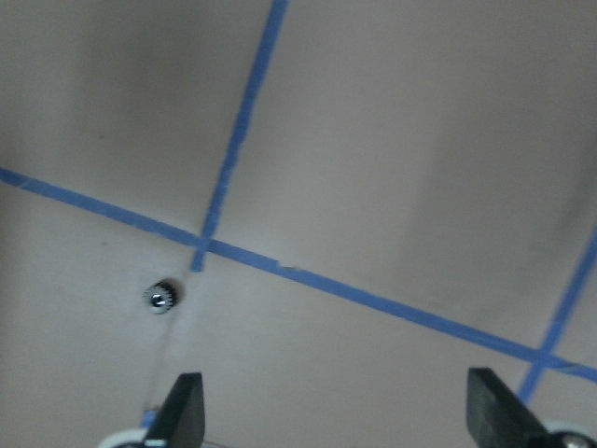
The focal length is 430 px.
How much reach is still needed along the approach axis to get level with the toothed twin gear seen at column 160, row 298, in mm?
Around 154 millimeters to go.
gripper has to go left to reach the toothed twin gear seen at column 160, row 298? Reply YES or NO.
YES.
